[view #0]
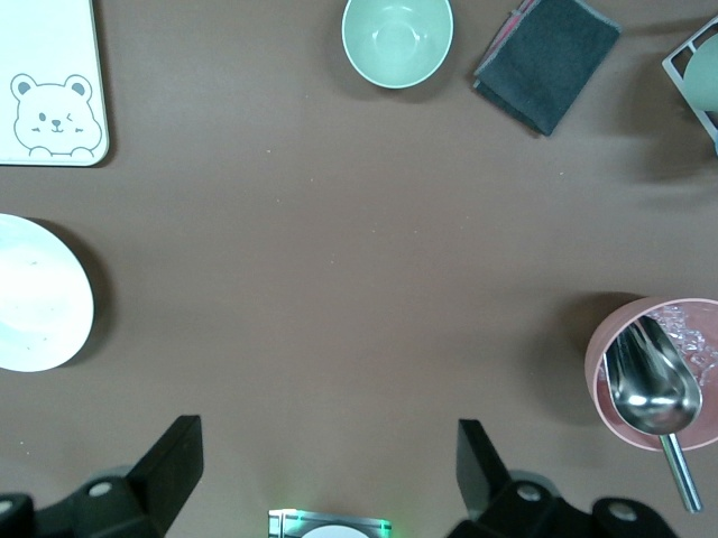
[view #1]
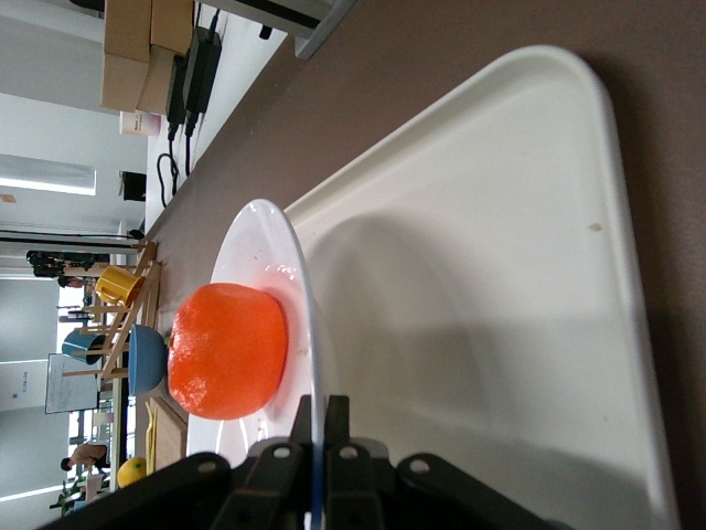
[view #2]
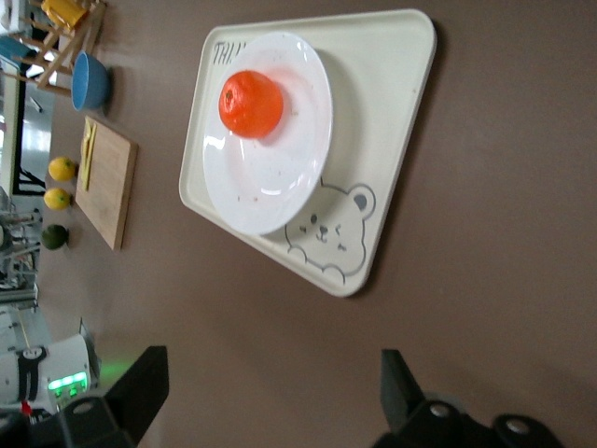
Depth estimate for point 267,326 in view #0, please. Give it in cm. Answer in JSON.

{"value_cm": 61.2}

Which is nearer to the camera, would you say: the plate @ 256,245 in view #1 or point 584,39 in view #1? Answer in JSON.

{"value": "point 584,39 in view #1"}

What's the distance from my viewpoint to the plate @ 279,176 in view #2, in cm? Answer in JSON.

{"value_cm": 43.1}

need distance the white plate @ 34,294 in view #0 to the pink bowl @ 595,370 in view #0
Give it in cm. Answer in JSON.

{"value_cm": 75.7}

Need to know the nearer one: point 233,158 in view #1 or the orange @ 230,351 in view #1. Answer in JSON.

{"value": "orange @ 230,351 in view #1"}

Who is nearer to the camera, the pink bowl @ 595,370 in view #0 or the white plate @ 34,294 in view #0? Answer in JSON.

{"value": "pink bowl"}

